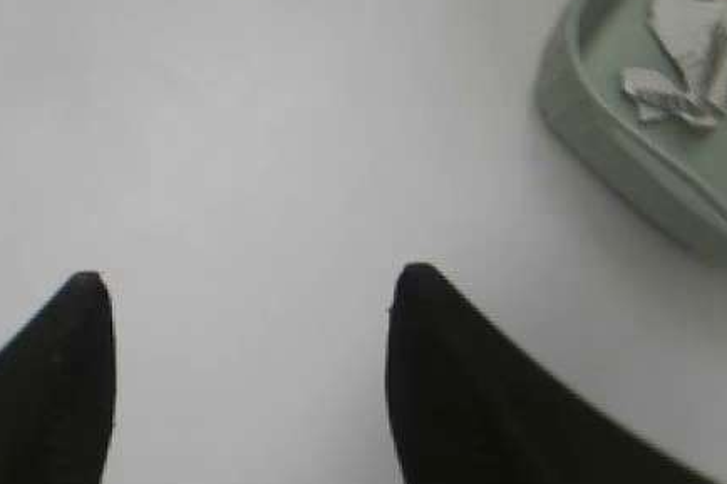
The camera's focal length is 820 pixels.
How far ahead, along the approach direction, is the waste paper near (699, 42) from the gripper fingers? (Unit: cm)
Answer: ~26.2 centimetres
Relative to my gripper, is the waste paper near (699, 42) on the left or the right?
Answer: right
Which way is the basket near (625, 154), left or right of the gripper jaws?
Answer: right
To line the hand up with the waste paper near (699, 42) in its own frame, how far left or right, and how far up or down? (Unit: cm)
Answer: right 20.9 centimetres and down 3.6 centimetres
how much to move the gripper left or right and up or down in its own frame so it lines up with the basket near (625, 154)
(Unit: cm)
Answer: right 14.4 centimetres and down 5.6 centimetres
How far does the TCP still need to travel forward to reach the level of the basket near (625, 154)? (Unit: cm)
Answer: ~18.2 centimetres
